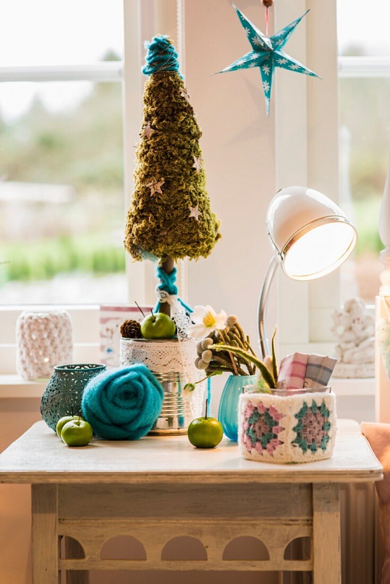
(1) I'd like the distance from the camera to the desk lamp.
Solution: 5.2 feet
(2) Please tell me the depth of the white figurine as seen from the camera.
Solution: 6.2 feet
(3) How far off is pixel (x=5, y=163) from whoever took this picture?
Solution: 6.7 feet
